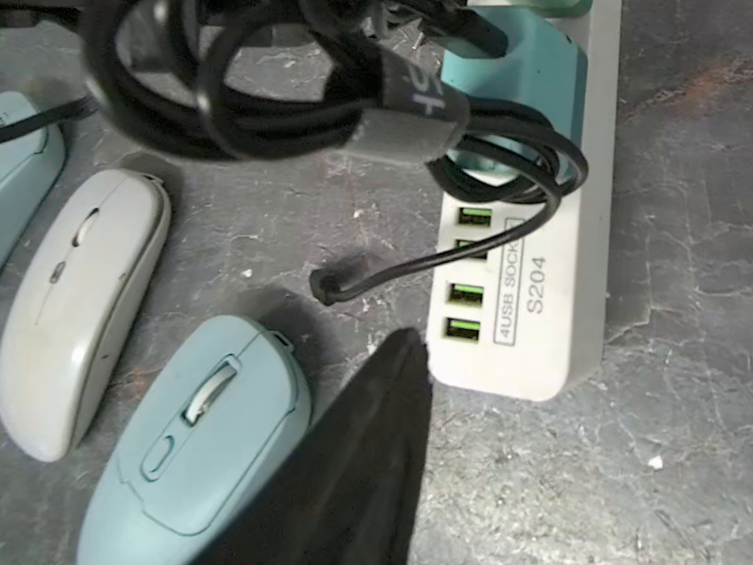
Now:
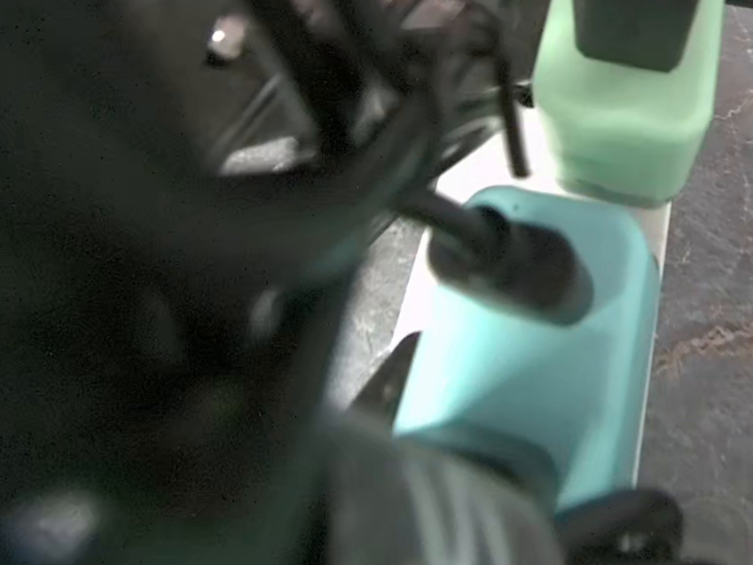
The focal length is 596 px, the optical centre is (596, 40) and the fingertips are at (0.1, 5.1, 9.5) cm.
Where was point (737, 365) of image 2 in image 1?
[675, 110]
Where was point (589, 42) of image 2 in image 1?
out of view
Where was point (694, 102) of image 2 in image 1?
out of view
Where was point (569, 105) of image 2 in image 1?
out of view
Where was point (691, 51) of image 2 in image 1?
out of view
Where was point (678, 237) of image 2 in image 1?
[635, 41]
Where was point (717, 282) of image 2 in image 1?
[661, 64]
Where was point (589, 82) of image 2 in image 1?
out of view
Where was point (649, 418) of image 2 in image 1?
[619, 144]
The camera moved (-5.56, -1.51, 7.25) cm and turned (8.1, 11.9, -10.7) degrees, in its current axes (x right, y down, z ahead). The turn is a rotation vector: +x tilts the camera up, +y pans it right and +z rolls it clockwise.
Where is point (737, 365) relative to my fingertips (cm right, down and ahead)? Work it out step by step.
Same point in image 1: (675, 110)
Lens distortion: small
Without the rotation = (675, 110) rotated by (-8.1, -11.9, 10.7) degrees = (529, 199)
Disparity in x = 529 - 737 = -208 px
Pixels from centre = 529 - 596 = -67 px
Depth = (focal length × move right - pixels from centre × move ahead) / disparity = (596 × (-5.56) - (-67) × 7.25) / (-208) = (-3313.76 - (-485.75)) / (-208) = -2828.01 / (-208) = 13.6 cm
Right of the camera ≈ 3.2 cm
Down from the camera ≈ 6.9 cm
From the fingertips = (right, down, depth) - fingertips = (3.2, 6.9, 13.6) - (0.1, 5.1, 9.5) = (3.1, 1.8, 4.1) cm
If I closed now, would that point be between the fingertips? no
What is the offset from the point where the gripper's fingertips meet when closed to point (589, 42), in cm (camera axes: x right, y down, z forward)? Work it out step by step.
Same point in image 1: out of view, so can't triangulate
Estimated depth ≈ 7.7 cm
Right of the camera = (x - centre x) × depth / focal length = (589 - 596) × 7.7 / 596 = -0.1 cm
Down from the camera = (y - centre y) × depth / focal length = (42 - 40) × 7.7 / 596 = 0.0 cm
From the fingertips = (right, down, depth) - fingertips = (-0.1, 0.0, 7.7) - (0.1, 5.1, 9.5) = (-0.2, -5.1, -1.8) cm
If I closed now, would that point be between the fingertips? no
